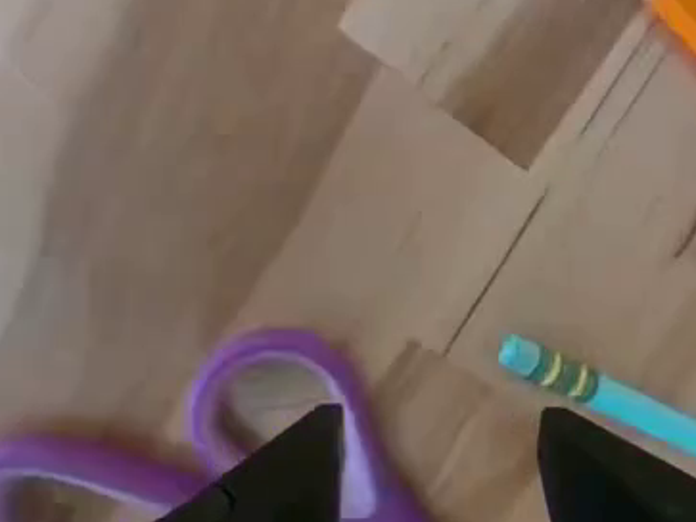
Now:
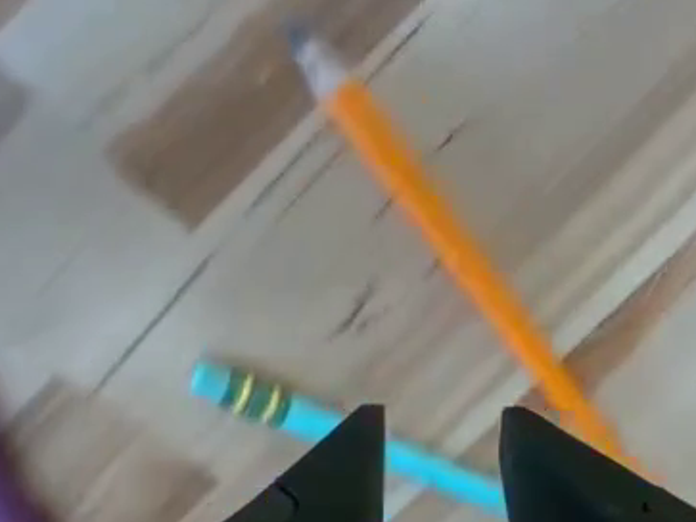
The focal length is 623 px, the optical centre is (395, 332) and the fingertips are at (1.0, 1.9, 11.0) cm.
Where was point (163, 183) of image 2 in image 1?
[495, 127]
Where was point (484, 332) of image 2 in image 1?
out of view
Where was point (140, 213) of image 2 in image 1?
[477, 161]
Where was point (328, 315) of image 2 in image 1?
[669, 233]
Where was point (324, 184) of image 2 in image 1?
[653, 90]
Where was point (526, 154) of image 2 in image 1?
out of view
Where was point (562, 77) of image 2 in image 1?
out of view
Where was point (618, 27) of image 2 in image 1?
out of view
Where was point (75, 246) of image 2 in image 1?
[422, 205]
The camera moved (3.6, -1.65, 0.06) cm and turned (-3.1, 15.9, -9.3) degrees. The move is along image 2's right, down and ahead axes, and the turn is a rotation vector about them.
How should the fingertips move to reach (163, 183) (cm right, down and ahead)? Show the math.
Same point in image 1: (495, 127)
Lens distortion: small
With the camera's turn undone = (495, 127) rotated by (3.1, -15.9, 9.3) degrees = (357, 97)
Shift in x = 357 - 163 = 194 px
Pixels from centre = 357 - 395 = -38 px
Depth = (focal length * move right - pixels from centre * move ahead) / shift = (623 * 3.6 - (-38) * 0.06) / 194 = (2242.8 - (-2.28)) / 194 = 2245.08 / 194 = 11.6 cm
Right of the camera = (x - centre x) * depth / focal length = (163 - 395) * 11.6 / 623 = -4.3 cm
Down from the camera = (y - centre y) * depth / focal length = (183 - 332) * 11.6 / 623 = -2.8 cm
From the fingertips = (right, down, depth) - fingertips = (-4.3, -2.8, 11.6) - (1.0, 1.9, 11.0) = (-5.3, -4.7, 0.6) cm
If I closed now, would that point be between the fingertips? no
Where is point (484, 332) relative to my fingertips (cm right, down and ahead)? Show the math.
Same point in image 1: out of view, so can't triangulate
Depth: about 14.8 cm
Right of the camera = (x - centre x) * depth / focal length = (484 - 395) * 14.8 / 623 = 2.1 cm
Down from the camera = (y - centre y) * depth / focal length = (332 - 332) * 14.8 / 623 = 0.0 cm
From the fingertips = (right, down, depth) - fingertips = (2.1, 0.0, 14.8) - (1.0, 1.9, 11.0) = (1.1, -1.9, 3.8) cm
If I closed now, would that point be between the fingertips? no
